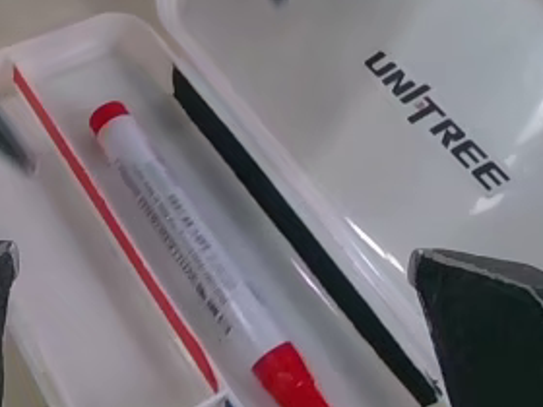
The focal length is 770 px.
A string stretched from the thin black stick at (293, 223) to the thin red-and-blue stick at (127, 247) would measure 5.2 centimetres.
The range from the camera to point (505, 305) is 8.6 centimetres.
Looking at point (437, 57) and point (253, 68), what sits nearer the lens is point (437, 57).
